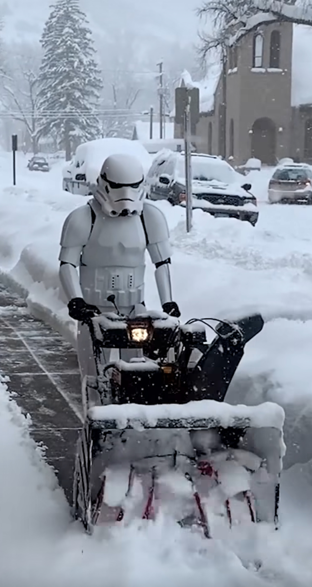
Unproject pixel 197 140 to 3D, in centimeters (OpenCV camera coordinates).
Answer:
(179, -663, 3694)

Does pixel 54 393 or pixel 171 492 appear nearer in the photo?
pixel 171 492

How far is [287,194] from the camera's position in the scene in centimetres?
2355

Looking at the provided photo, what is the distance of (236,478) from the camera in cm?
321

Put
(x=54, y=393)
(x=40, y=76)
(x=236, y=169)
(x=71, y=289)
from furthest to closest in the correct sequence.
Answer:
(x=40, y=76) → (x=236, y=169) → (x=54, y=393) → (x=71, y=289)

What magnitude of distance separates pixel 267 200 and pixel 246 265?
601 inches

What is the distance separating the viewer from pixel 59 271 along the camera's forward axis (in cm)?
443

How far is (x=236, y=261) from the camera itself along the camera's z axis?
33.3 ft

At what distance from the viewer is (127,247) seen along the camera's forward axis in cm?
452

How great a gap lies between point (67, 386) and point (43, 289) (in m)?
3.60

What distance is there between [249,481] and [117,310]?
1.41m

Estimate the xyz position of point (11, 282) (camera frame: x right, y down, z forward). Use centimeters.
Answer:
(-192, -15, 1132)

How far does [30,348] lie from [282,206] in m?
15.4

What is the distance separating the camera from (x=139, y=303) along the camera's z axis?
15.3 feet

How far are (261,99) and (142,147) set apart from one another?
8849 millimetres

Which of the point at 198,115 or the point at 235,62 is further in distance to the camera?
the point at 235,62

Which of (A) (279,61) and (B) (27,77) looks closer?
(A) (279,61)

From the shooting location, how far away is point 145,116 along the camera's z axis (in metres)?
50.3

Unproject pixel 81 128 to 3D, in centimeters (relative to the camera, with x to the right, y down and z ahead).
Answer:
(-377, -835, 4325)

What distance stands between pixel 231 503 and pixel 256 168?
100ft

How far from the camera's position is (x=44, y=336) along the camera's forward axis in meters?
8.16

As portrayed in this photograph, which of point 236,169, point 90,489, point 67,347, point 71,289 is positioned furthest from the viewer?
point 236,169

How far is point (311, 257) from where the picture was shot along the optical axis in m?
10.3
